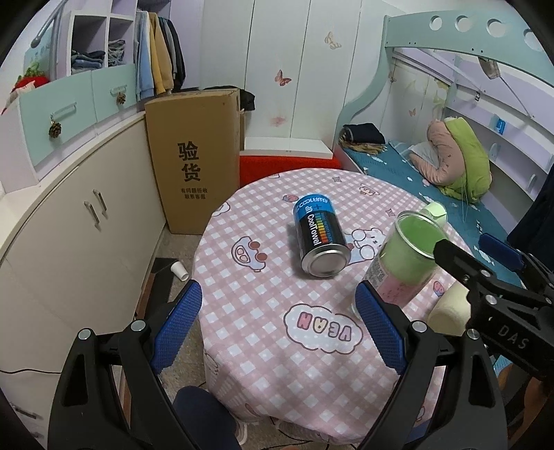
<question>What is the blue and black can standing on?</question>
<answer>The table with the checked cloth.</answer>
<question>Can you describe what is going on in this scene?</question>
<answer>A black gripper reaches into a small, cluttered room with white and pale green furniture. Clothes hang at the upper left, and cushions lie on a seat or bed at the right. Drink-like cylinders and a tall brown carton are also in view.</answer>
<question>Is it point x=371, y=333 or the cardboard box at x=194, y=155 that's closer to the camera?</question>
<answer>point x=371, y=333</answer>
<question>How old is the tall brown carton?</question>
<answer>Can't tell from the photo.</answer>
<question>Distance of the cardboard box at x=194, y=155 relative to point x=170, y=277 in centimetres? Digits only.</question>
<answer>65.4</answer>
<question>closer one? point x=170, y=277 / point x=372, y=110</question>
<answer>point x=170, y=277</answer>
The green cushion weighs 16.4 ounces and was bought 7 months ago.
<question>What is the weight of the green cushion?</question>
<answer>16.4 ounces</answer>
